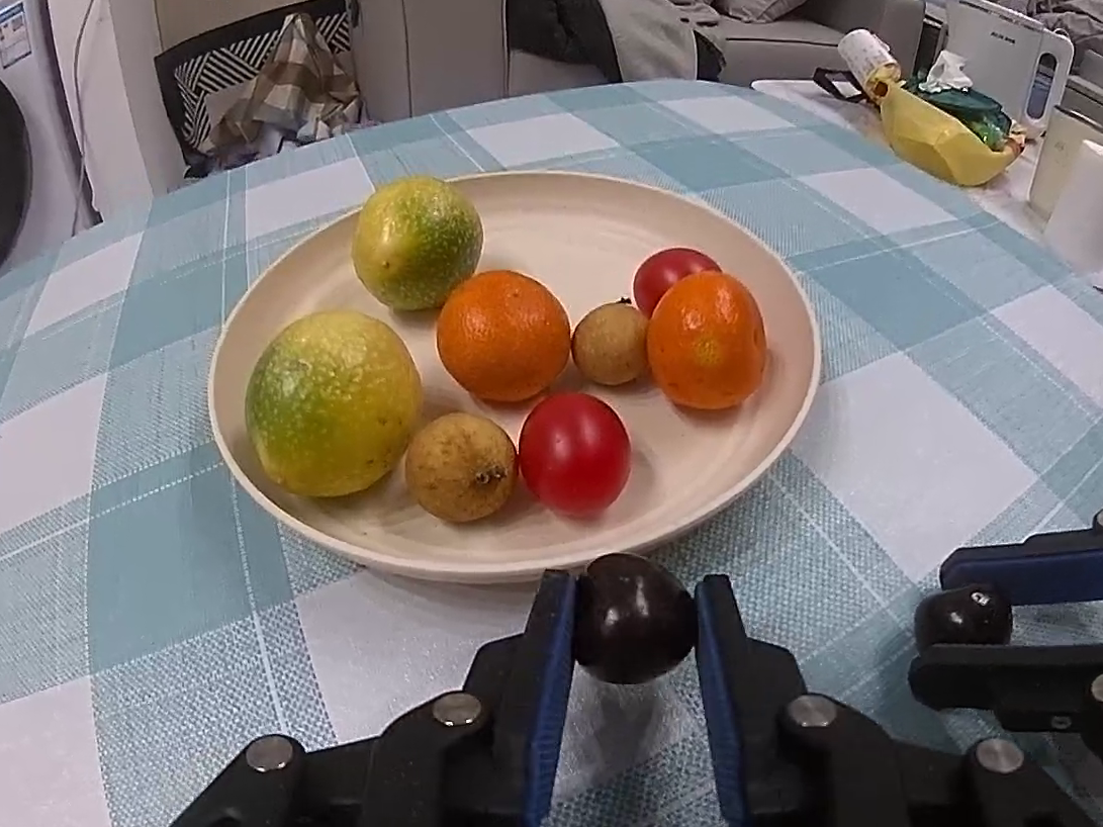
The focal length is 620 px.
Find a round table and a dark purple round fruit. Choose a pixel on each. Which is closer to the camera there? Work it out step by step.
Round table: at (906, 423), depth: about 20.2 cm
Dark purple round fruit: at (632, 623), depth: about 10.9 cm
Depths: 10.9 < 20.2
Closer: dark purple round fruit
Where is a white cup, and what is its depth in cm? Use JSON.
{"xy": [1092, 202], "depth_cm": 45.2}
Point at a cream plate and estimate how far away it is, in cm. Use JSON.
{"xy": [754, 251], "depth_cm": 22.3}
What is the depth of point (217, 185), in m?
0.318
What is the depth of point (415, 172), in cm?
32.1
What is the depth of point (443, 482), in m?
0.143
